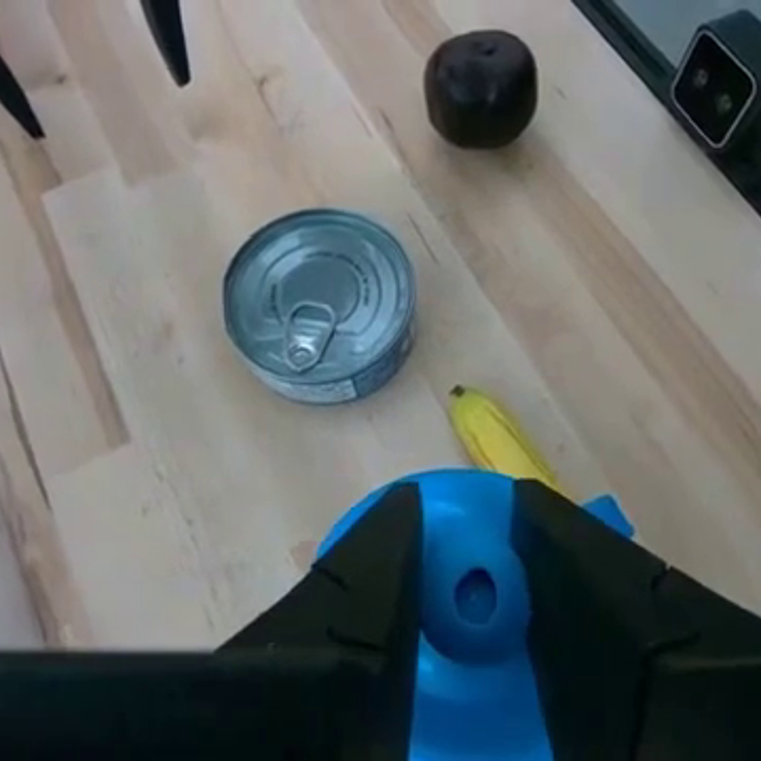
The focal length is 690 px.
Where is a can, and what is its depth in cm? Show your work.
Location: (320, 282)
Edges: (320, 210), (320, 402)
Apparent size = 402 - 210 = 192 px
Real size ≈ 8.9 cm
Distance = focal length × real size / apparent size = 690 × 8.9 / 192 = 32.0 cm
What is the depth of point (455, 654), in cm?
9.2
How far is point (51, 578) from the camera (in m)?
0.291
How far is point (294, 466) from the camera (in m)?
0.303
